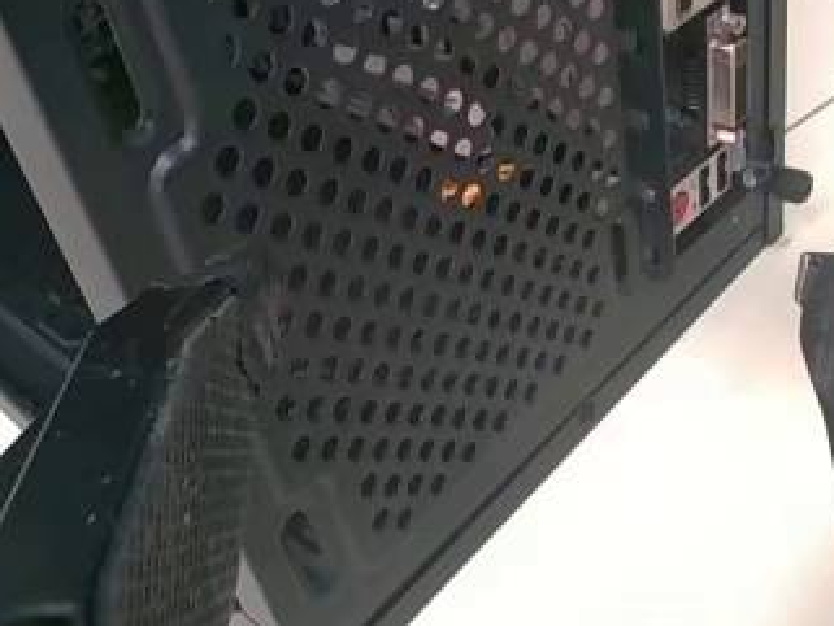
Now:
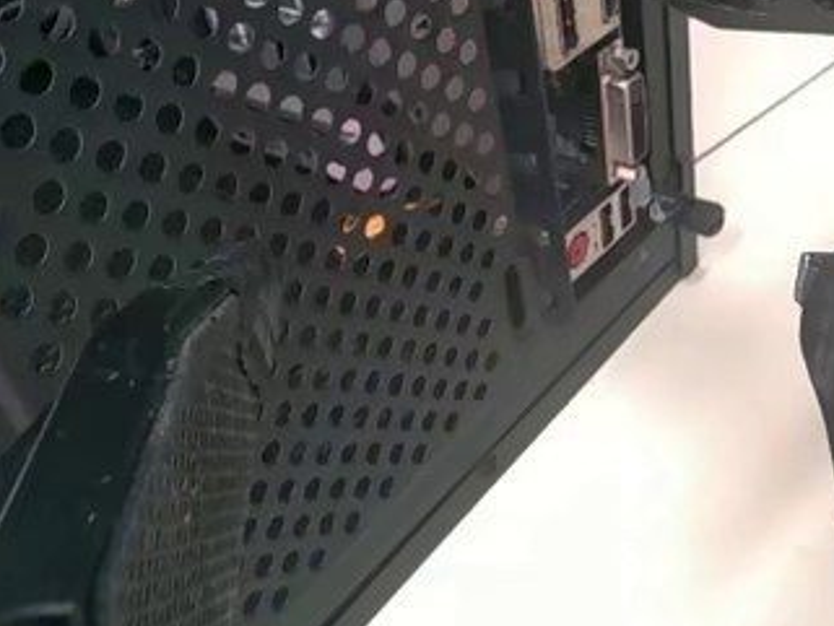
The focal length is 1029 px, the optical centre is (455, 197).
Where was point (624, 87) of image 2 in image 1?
[730, 51]
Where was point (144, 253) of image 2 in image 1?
[315, 175]
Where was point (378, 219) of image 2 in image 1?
[509, 162]
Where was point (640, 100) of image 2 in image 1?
[744, 64]
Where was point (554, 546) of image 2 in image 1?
[652, 487]
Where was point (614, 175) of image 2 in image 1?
[714, 138]
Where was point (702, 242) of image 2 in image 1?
[789, 210]
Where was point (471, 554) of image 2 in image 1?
[572, 492]
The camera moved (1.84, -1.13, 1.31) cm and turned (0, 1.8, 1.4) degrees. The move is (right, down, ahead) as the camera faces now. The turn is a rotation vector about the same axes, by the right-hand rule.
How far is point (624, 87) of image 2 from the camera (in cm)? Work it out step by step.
Same point in image 1: (730, 51)
Lens distortion: small
With the camera's turn undone = (730, 51) rotated by (0, -1.8, -1.4) degrees = (692, 46)
Parallax in x = 692 - 624 = 68 px
Pixels from centre = 692 - 455 = 237 px
Depth = (focal length · move right - pixels from centre · move ahead) / parallax = (1029 · 1.84 - 237 · 1.31) / 68 = (1893.36 - 310.47) / 68 = 1582.89 / 68 = 23.3 cm
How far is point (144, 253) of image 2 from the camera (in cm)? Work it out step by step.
Same point in image 1: (315, 175)
Lens distortion: small
With the camera's turn undone = (315, 175) rotated by (0, -1.8, -1.4) degrees = (281, 179)
Parallax in x = 281 - 144 = 137 px
Pixels from centre = 281 - 455 = -174 px
Depth = (focal length · move right - pixels from centre · move ahead) / parallax = (1029 · 1.84 - (-174) · 1.31) / 137 = (1893.36 - (-227.94)) / 137 = 2121.3 / 137 = 15.5 cm
